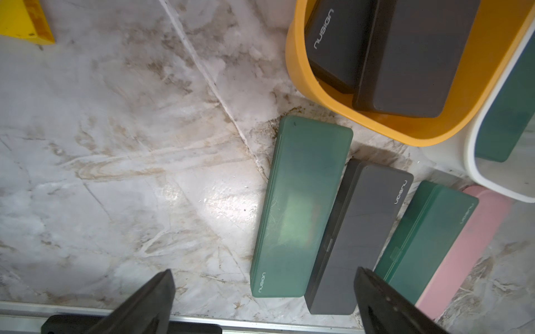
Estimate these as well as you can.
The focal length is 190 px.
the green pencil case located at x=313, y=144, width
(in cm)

7.3

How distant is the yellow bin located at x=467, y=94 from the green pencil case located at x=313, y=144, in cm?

12.5

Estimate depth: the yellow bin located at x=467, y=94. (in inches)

6.0

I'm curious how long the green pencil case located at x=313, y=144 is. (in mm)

193

